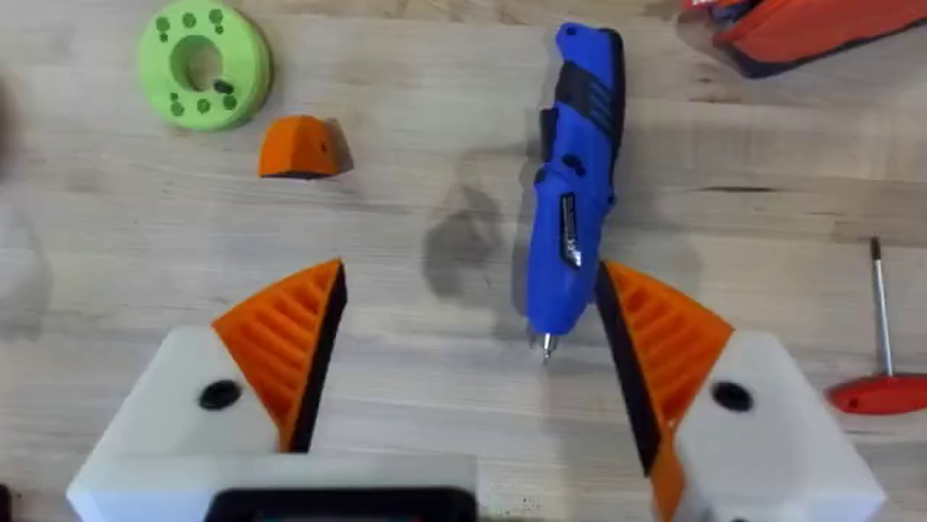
Question: How far is the small orange wedge from me, looking through this camera (inches)? Roughly is fine. Just the number.
Answer: 13

Question: Please, the length of the blue screwdriver (inches)? Roughly is fine. Just the number.
Answer: 8

Question: the blue screwdriver how wide
(in inches) Roughly is fine. Just the number.
Answer: 2

Question: How far from the red handle at (887, 395) is the small orange wedge at (301, 148) (inches)? Roughly is fine. Just the number.
Answer: 17

